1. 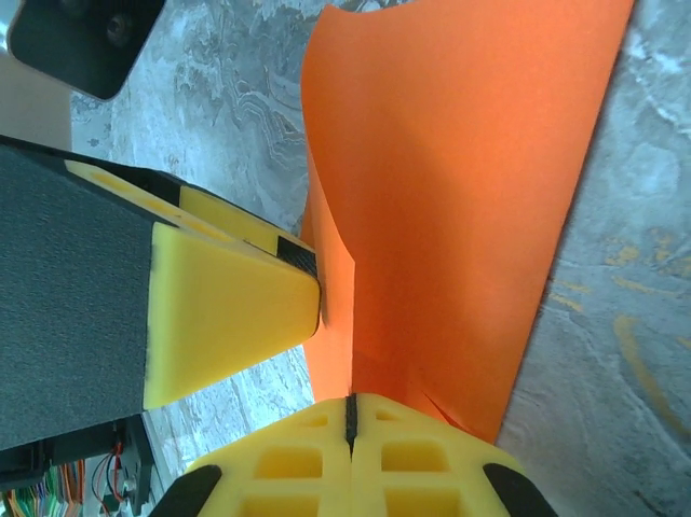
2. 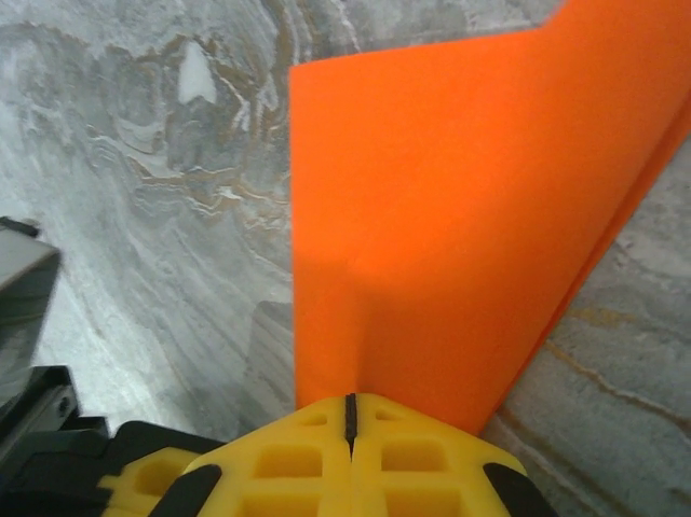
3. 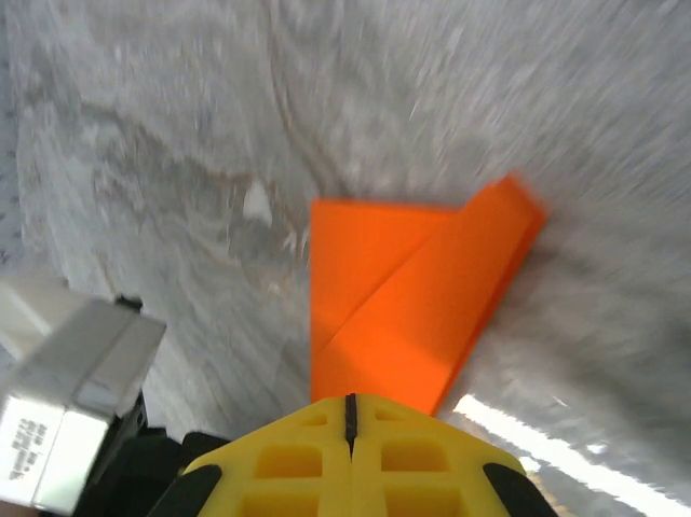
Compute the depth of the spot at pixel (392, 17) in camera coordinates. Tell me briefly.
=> That's 0.125 m.
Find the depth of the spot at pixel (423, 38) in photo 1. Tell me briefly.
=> Around 0.106 m.
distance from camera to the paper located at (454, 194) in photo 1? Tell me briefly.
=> I'd say 0.099 m.
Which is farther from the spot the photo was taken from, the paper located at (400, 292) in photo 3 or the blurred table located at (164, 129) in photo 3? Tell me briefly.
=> The blurred table sits farther back.
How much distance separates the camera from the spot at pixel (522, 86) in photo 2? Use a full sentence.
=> The spot at pixel (522, 86) in photo 2 sits about 0.063 m away.
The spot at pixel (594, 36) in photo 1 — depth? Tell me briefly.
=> 0.075 m or so.
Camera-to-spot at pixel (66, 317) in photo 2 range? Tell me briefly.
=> Approximately 0.273 m.
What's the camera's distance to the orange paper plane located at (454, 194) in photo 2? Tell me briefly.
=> Looks like 0.071 m.
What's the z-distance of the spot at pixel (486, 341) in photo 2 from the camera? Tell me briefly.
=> About 0.072 m.
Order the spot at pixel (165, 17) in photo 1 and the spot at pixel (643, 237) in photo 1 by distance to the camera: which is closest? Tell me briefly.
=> Looks like the spot at pixel (643, 237) in photo 1.
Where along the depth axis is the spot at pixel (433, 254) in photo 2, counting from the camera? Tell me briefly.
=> Somewhere near 0.075 m.
